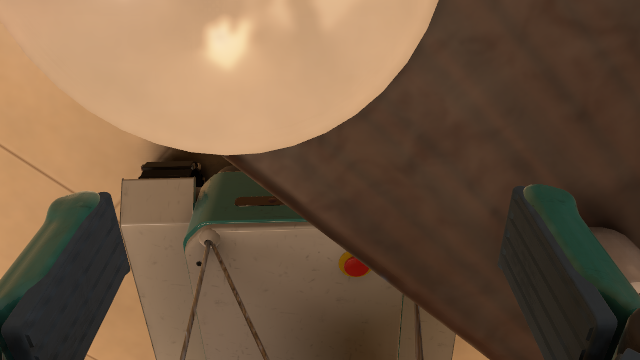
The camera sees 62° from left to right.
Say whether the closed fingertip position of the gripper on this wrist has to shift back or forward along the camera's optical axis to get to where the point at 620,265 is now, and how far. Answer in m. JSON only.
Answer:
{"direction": "forward", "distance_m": 0.180}

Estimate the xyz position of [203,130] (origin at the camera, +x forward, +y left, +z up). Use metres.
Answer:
(0.305, 0.066, 0.028)

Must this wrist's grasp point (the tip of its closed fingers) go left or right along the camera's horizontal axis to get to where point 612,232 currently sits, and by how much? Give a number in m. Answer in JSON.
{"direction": "right", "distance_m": 0.196}

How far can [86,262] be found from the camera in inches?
4.61

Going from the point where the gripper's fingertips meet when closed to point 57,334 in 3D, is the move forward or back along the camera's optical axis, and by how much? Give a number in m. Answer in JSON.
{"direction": "back", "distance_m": 0.032}

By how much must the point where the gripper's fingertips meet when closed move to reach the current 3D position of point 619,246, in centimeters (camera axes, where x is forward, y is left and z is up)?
(20.0, -19.0, -3.0)

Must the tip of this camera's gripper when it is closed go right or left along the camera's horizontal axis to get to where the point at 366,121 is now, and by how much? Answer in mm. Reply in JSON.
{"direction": "right", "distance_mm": 29}

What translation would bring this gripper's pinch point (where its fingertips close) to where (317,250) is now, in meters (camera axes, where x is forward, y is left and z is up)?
(0.567, 0.001, -0.081)

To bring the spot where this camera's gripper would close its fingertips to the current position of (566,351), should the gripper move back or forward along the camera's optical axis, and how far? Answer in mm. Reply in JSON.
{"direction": "back", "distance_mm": 33}

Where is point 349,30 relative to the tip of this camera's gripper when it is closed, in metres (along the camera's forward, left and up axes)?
(0.140, -0.017, 0.089)

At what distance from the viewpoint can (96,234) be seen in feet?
0.395

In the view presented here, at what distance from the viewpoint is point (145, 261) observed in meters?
0.793

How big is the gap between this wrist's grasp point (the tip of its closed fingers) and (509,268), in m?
0.050

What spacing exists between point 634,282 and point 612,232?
6.2 cm

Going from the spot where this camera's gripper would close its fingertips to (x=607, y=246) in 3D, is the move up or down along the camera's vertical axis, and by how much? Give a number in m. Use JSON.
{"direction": "down", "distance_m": 0.030}

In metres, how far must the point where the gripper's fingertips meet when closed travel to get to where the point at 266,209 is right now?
0.581

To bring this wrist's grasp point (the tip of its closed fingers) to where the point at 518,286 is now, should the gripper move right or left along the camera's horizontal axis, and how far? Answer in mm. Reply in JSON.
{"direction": "right", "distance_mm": 49}

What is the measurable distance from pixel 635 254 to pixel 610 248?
1.4cm

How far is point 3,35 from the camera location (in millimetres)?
770
